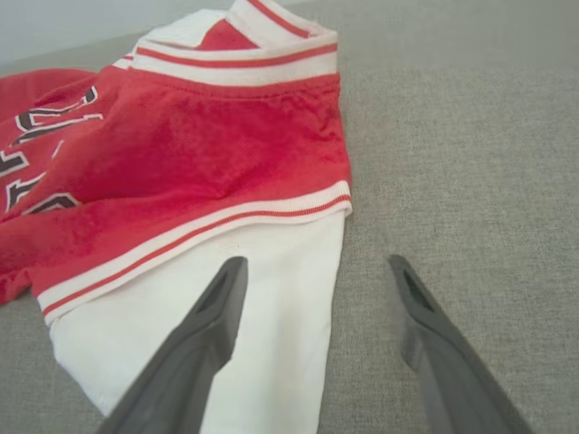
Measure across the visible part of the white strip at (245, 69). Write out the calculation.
Physical size ≈ 8.6 cm
Endpoints: (155, 72), (335, 68)
Size in pixels = √((335 - 155)² + (72 - 68)²) = 180 px
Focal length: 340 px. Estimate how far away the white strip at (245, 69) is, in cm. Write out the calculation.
Distance from the camera = focal length × physical size / size in pixels = 340 × 8.6 / 180 = 16.2 cm
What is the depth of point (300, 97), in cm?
16.4
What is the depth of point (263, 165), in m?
0.178
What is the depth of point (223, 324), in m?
0.083
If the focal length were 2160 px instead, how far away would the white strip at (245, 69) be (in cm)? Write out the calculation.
Distance from the camera = focal length × physical size / size in pixels = 2160 × 8.6 / 180 = 103.2 cm
